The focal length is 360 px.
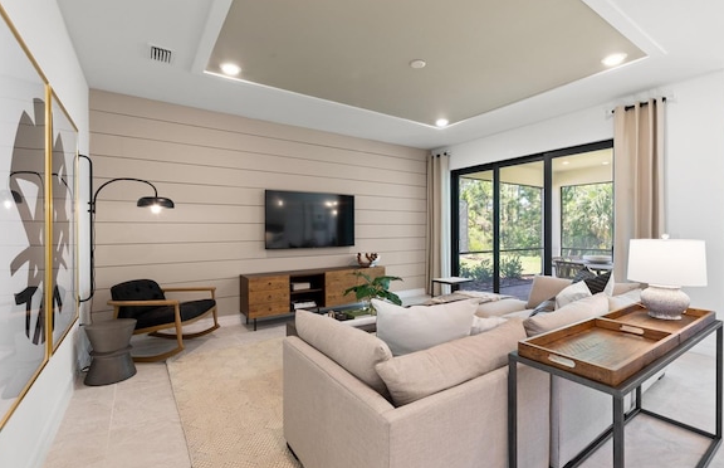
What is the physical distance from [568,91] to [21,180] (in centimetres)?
441

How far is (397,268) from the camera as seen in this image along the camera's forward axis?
6.04 meters

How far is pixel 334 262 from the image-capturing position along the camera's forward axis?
5.35 metres

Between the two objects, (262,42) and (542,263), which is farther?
(542,263)

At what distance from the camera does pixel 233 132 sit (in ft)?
14.8

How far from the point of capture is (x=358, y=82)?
3552 mm

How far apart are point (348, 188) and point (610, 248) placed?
353 centimetres

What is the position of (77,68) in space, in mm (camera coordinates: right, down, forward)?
(-2400, -1395, 3062)

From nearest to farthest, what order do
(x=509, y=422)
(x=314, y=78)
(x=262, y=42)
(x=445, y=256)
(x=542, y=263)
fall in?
(x=509, y=422), (x=262, y=42), (x=314, y=78), (x=542, y=263), (x=445, y=256)

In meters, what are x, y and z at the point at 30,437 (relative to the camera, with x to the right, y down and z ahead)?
(-1.60, 0.98, 1.74)

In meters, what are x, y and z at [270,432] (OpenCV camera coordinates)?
(-0.55, 1.20, 2.15)

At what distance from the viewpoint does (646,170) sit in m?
3.64

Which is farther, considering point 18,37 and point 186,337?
point 186,337

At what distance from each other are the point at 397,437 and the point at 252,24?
2755 millimetres

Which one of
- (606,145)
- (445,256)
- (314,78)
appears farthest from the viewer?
(445,256)

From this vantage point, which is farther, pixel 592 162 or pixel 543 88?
pixel 592 162

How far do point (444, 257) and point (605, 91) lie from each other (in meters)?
3.27

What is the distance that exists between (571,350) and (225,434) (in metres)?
1.96

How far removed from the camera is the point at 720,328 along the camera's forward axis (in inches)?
77.8

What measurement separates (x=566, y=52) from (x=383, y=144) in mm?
3247

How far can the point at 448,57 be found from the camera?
3.06 meters

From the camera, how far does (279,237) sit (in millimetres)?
4802

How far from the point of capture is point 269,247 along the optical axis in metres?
4.74
